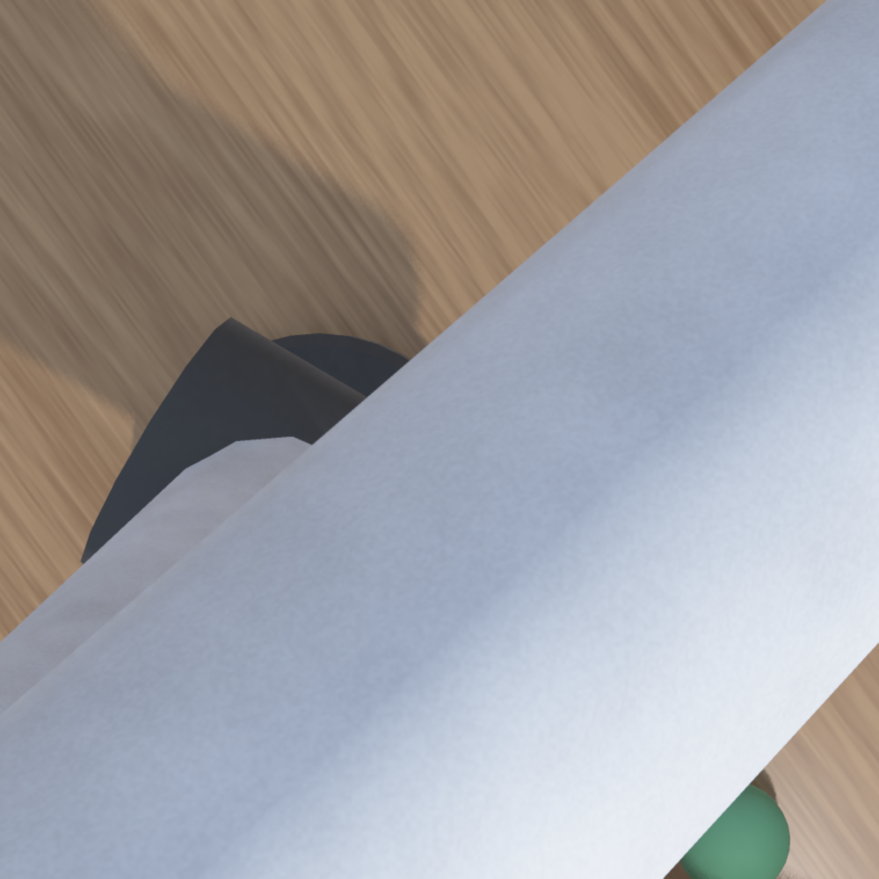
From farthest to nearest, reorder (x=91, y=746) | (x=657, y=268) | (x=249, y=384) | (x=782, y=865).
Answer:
(x=782, y=865) → (x=249, y=384) → (x=657, y=268) → (x=91, y=746)

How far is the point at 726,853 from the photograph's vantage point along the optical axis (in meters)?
0.724

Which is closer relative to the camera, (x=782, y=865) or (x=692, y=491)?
(x=692, y=491)

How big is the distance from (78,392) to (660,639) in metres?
0.555

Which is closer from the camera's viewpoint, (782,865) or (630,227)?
(630,227)

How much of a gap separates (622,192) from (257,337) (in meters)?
0.369

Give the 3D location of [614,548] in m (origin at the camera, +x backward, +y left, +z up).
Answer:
(-0.232, -0.019, -0.012)

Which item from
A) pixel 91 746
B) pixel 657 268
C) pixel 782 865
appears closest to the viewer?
pixel 91 746

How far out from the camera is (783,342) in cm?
24.6

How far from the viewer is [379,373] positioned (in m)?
0.724

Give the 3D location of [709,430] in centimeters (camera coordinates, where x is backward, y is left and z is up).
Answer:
(-24.0, -3.0, 0.1)

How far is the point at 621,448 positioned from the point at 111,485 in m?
0.545

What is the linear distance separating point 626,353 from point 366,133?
1.716 feet

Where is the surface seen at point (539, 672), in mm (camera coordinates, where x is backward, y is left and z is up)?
(-225, -11, -25)

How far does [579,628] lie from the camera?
22.8 centimetres

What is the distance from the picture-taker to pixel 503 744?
8.72 inches

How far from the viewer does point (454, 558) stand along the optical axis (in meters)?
0.229

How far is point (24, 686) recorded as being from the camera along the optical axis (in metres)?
0.398

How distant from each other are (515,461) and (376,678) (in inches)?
1.22

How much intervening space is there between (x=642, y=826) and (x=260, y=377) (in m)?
0.393

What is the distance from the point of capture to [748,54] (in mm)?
751

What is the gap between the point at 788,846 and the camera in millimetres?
735
